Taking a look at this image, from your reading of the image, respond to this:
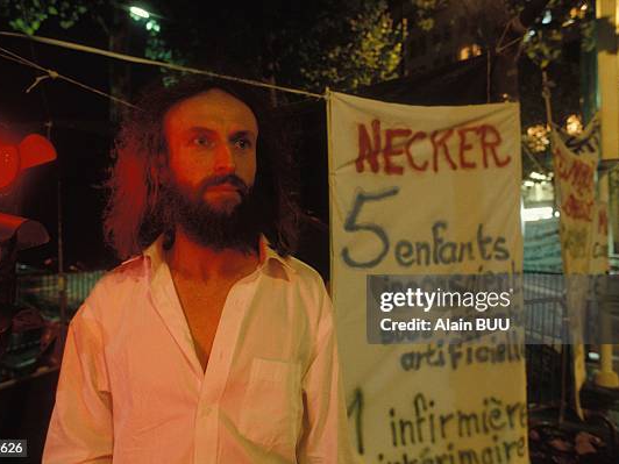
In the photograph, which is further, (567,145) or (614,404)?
(614,404)

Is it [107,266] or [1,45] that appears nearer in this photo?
[1,45]

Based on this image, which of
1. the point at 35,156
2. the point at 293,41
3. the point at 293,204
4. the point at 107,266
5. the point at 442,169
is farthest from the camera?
the point at 293,41

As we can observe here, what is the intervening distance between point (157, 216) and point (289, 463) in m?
1.15

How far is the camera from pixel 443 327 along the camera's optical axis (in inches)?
126

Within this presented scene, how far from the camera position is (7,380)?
6223mm

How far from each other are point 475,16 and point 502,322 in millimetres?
2873

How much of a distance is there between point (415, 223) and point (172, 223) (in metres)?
1.61

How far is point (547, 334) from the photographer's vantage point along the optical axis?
7.61 m

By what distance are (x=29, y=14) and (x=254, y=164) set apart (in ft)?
24.7

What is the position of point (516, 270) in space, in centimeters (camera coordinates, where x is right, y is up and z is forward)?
(134, -25, 334)

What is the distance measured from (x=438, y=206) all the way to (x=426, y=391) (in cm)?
114

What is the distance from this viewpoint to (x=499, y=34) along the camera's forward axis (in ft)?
13.1

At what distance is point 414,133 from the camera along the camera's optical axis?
320 centimetres

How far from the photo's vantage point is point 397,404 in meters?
3.09

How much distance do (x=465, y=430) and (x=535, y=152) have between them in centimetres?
1547

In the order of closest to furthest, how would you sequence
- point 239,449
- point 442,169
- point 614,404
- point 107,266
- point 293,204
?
point 239,449 < point 293,204 < point 442,169 < point 107,266 < point 614,404

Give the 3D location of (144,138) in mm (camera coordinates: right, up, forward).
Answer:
(-740, 419, 2295)

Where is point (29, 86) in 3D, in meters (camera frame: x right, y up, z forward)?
(-1.81, 0.94, 3.30)

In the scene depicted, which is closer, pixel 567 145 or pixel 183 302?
pixel 183 302

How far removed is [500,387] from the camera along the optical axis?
3293mm

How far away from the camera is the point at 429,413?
10.3 ft

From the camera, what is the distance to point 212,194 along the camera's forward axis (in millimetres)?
1956
